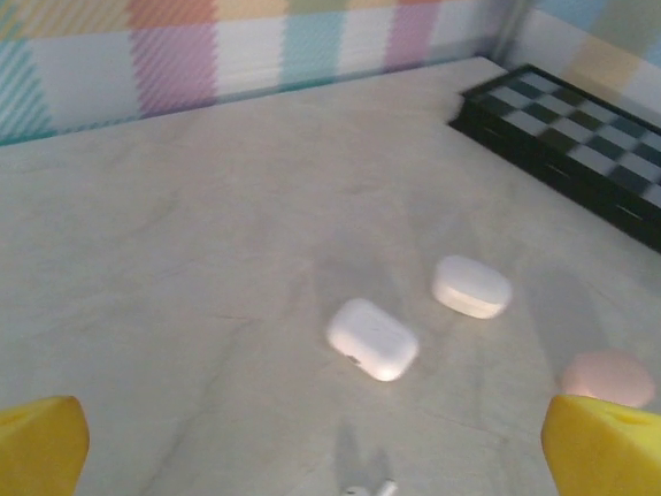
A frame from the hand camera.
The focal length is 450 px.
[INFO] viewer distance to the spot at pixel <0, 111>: 39.0 cm
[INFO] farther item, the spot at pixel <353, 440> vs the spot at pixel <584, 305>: The spot at pixel <584, 305>
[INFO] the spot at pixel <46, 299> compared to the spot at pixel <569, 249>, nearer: The spot at pixel <46, 299>
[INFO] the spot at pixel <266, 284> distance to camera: 34.0 cm
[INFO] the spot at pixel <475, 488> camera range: 26.6 cm
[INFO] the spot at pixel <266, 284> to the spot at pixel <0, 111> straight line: 29.5 cm
